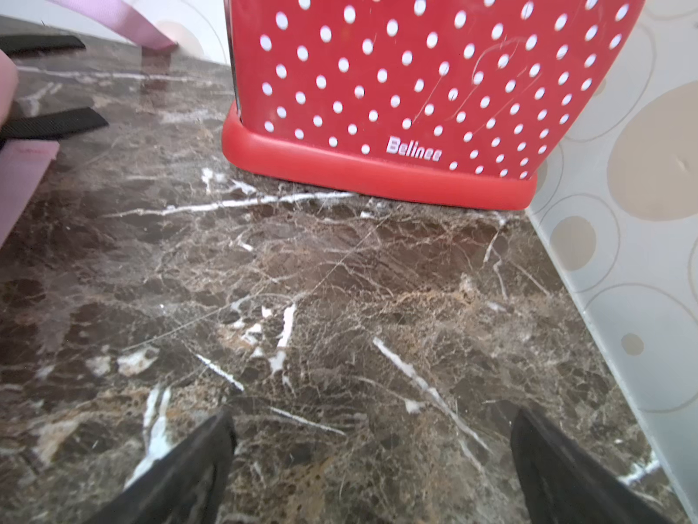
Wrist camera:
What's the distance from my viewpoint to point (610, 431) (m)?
Maybe 0.176 meters.

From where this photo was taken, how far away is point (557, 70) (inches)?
7.0 inches.

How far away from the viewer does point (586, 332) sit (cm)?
It's 21.9 centimeters away.

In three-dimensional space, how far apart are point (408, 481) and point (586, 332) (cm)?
18.3 centimeters or so.

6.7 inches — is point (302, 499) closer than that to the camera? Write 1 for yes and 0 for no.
1

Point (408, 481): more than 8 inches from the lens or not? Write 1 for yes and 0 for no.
0

